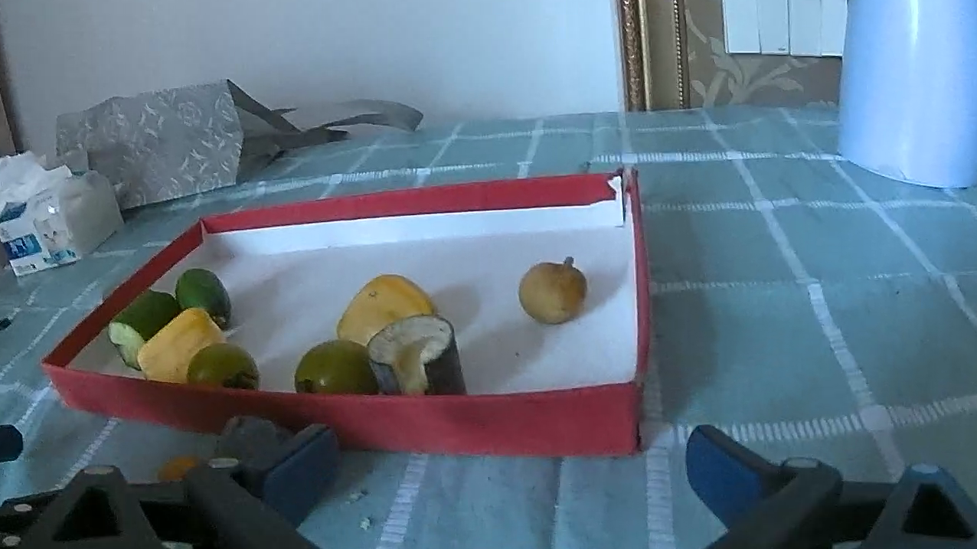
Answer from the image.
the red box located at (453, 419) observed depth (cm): 19.6
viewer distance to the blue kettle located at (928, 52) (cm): 33.7
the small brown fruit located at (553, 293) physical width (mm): 32
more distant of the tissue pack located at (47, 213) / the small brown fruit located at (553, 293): tissue pack
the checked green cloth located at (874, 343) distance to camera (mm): 229
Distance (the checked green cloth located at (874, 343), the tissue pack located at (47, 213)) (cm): 68.6
